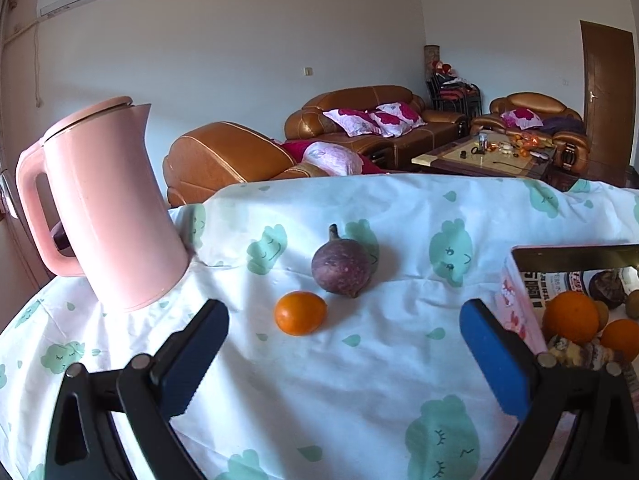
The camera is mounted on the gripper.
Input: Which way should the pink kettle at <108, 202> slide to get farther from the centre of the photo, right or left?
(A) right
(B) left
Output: B
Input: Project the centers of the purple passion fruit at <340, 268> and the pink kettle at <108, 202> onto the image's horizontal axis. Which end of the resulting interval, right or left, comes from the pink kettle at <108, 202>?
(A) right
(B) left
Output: B
